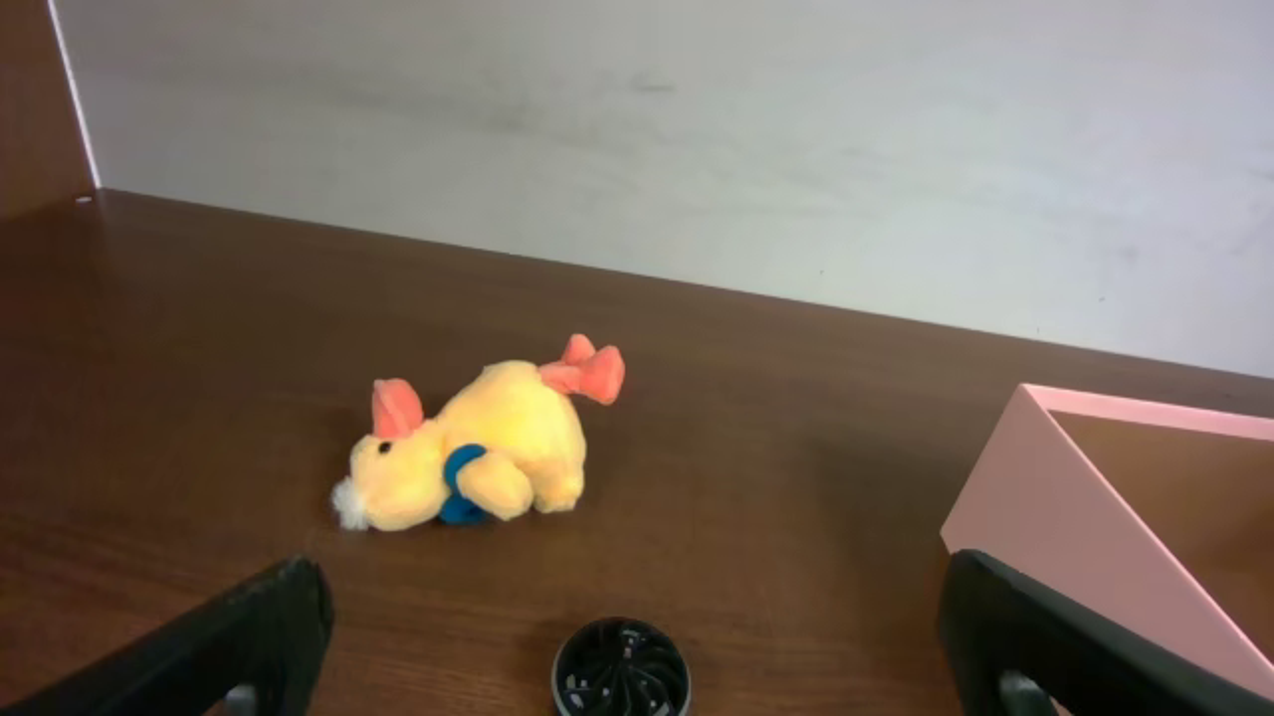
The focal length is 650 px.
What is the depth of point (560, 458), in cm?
31.5
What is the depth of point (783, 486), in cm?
38.3
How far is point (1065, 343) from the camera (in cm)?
62.1
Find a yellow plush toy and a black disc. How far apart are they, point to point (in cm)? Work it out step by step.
Yellow plush toy: pixel (462, 466), depth ≈ 30.1 cm
Black disc: pixel (622, 675), depth ≈ 23.6 cm
Gap across the image ≈ 10.1 cm
Depth gap = 30.1 − 23.6 = 6.5 cm
Total distance = √(gap across the image² + depth gap²) = √(10.1² + 6.5²) = 12.0 cm
